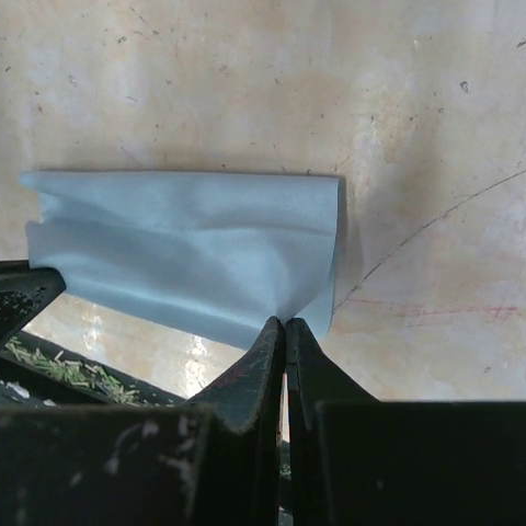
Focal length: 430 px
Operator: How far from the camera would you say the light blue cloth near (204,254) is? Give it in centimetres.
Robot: approximately 16.3 cm
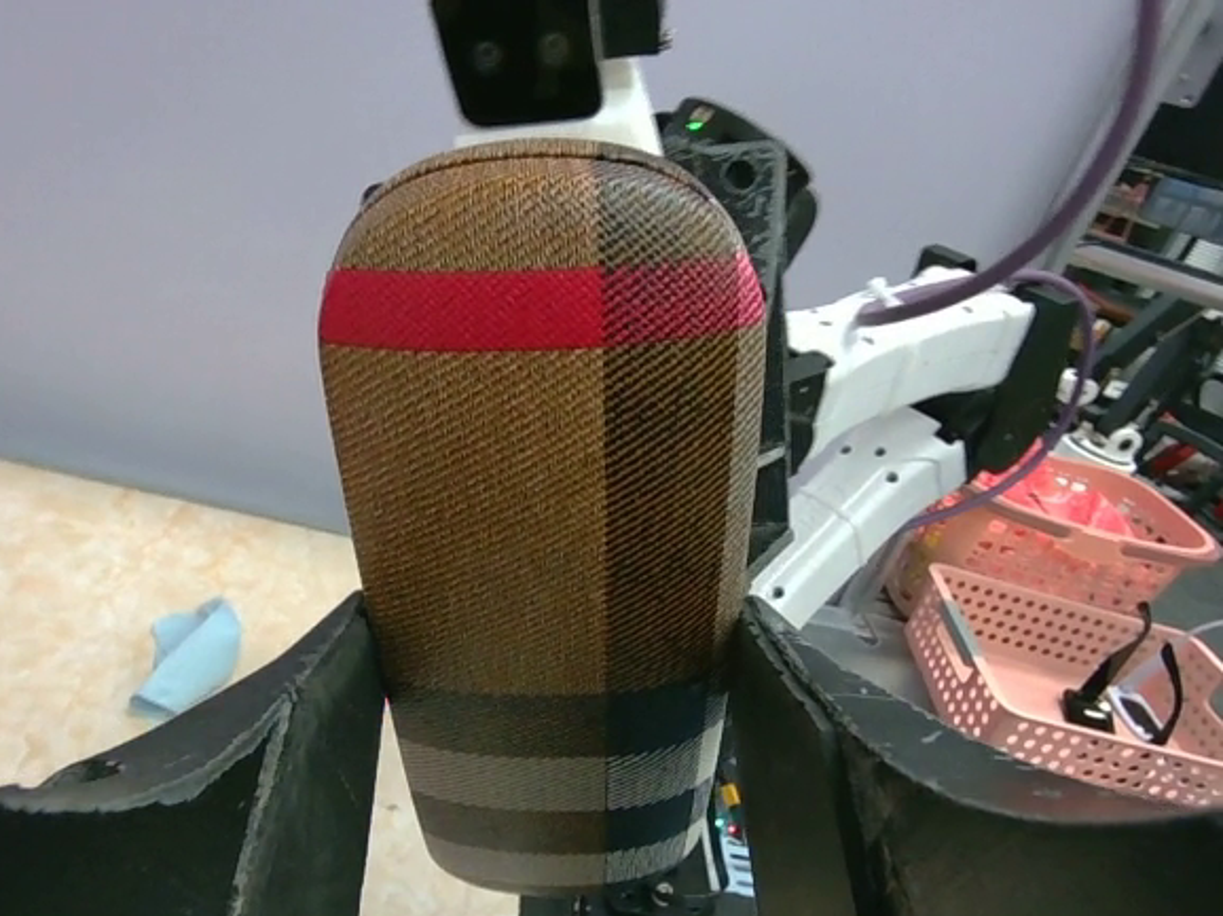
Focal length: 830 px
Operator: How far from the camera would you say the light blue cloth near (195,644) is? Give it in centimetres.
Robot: approximately 55.2 cm
